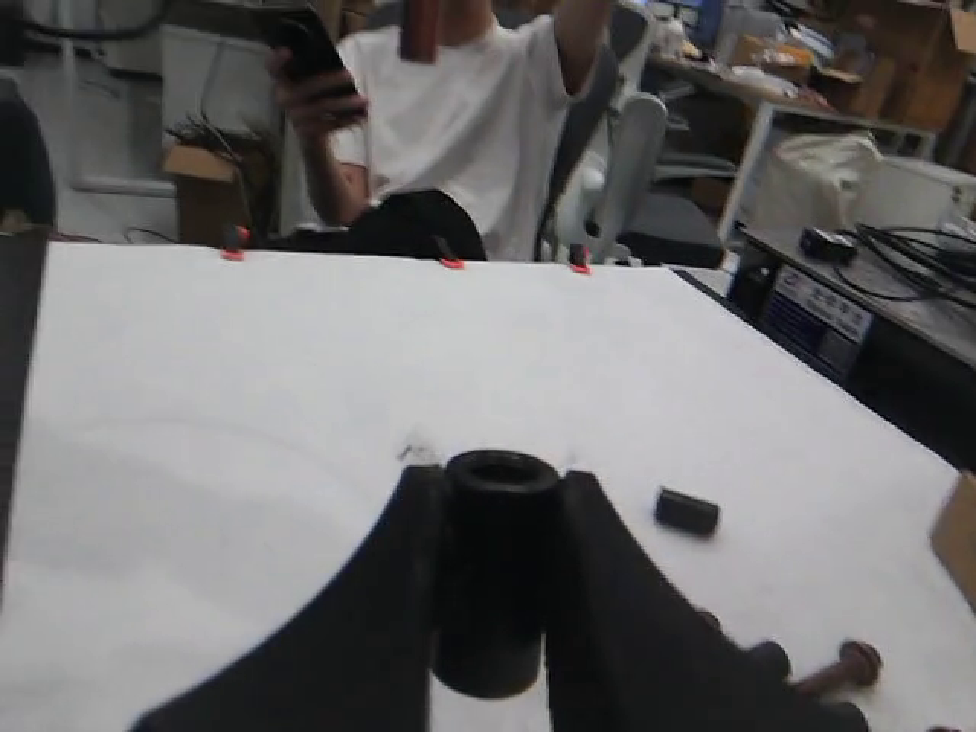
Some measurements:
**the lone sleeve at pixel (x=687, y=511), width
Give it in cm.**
2.1cm

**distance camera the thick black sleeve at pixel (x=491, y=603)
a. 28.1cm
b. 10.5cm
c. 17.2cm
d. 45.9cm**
b. 10.5cm

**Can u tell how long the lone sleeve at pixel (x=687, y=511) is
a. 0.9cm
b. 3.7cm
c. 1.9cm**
b. 3.7cm

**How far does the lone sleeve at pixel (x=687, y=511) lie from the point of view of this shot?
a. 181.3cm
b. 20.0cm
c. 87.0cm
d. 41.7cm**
d. 41.7cm

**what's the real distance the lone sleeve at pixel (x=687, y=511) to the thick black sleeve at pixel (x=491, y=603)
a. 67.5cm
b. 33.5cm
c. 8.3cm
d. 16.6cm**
b. 33.5cm

